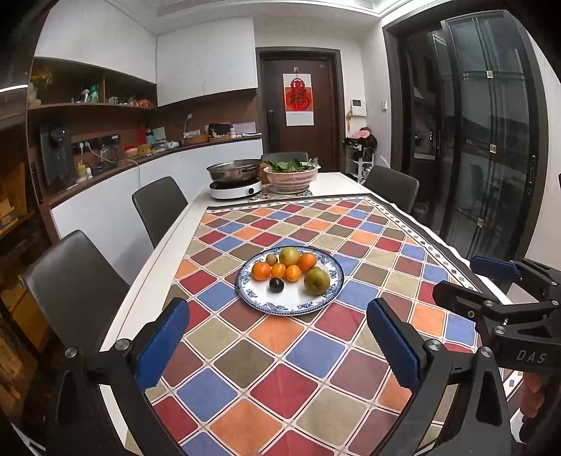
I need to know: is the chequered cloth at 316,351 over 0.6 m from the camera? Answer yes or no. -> no
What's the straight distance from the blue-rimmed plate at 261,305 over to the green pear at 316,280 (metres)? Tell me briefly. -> roughly 0.108 m
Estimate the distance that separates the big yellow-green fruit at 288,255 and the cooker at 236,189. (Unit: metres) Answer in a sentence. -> I get 0.551 m.
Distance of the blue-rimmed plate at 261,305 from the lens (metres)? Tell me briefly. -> Depth: 0.370 m.
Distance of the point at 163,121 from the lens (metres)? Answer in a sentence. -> The camera is 1.897 m from the point at 163,121.
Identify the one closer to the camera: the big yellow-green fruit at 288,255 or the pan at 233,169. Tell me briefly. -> Going with the big yellow-green fruit.
